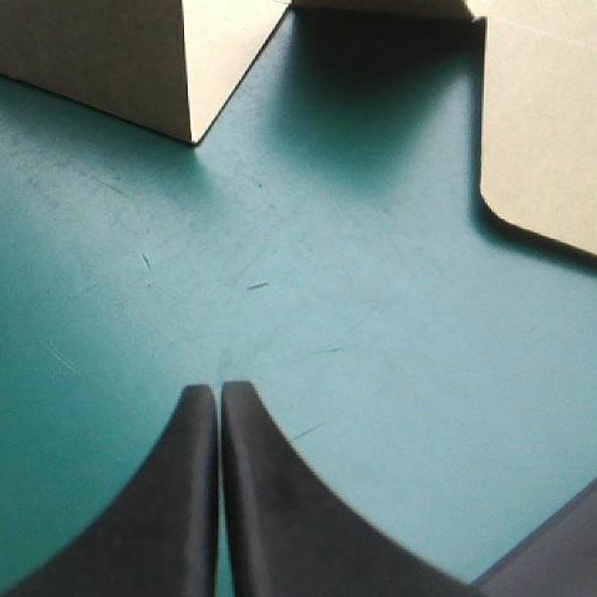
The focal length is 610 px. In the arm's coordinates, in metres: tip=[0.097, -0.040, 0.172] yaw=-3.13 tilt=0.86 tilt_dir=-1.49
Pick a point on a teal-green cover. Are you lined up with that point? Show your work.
Teal-green cover: at (5, 312)
Going straight down, the gripper lands at: (244, 505)
Offset right in the image ~ -0.102 m
Offset up in the image ~ 0.084 m
Image right, in the arm's axes = (cos(yaw), sin(yaw)) = (cos(-3.13), sin(-3.13)) = (-1.000, -0.012)
Image up, in the arm's axes = (-sin(yaw), cos(yaw)) = (0.012, -1.000)
Move = offset right * image right + offset up * image up = -0.102 * (-1.000, -0.012) + 0.084 * (0.012, -1.000) = (0.103, -0.083) m
Target = tip + move = (0.097, -0.040) + (0.103, -0.083) = (0.200, -0.123) m
Distance to move = sqrt(0.103**2 + (-0.083)**2) = 0.132 m
Lined up (within 0.02 m)? 0.132 >= 0.02, so no
